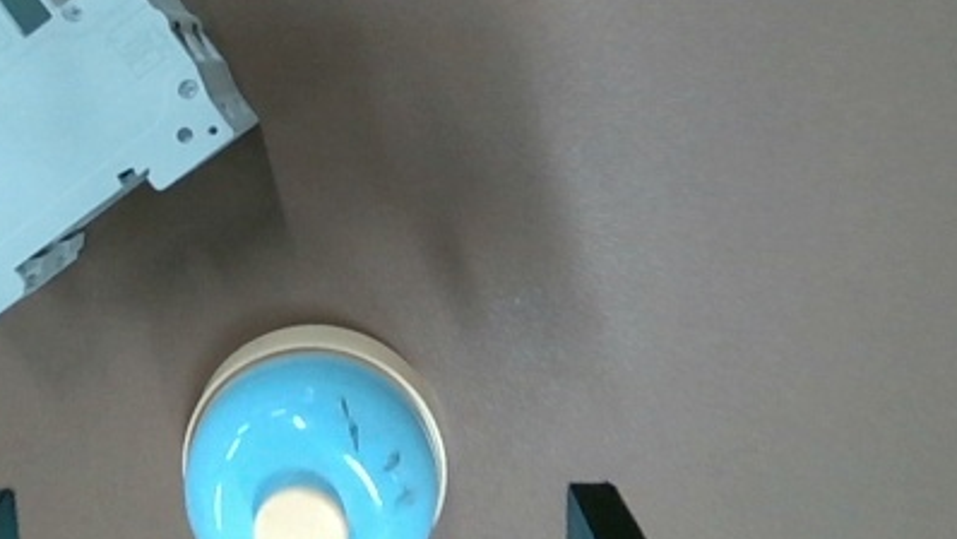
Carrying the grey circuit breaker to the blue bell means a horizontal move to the right in the frame.
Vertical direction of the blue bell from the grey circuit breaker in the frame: down
